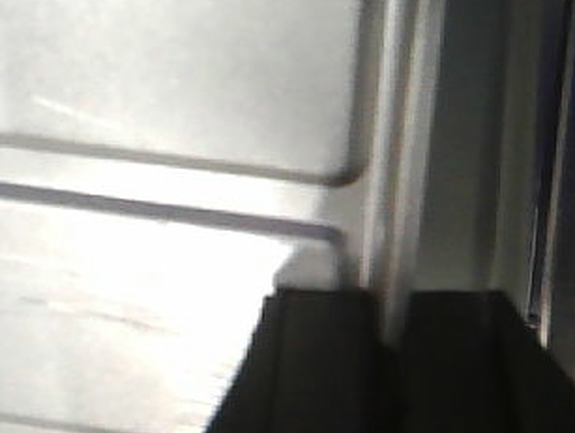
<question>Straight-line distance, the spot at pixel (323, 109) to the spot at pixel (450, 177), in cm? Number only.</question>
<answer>18.7</answer>
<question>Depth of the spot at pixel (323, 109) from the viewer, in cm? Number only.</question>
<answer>12.5</answer>
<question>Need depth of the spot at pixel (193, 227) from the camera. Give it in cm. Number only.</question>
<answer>13.3</answer>
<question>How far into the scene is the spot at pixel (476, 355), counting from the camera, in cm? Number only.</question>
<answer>10.1</answer>
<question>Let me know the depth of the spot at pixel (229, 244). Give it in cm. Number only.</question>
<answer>13.2</answer>
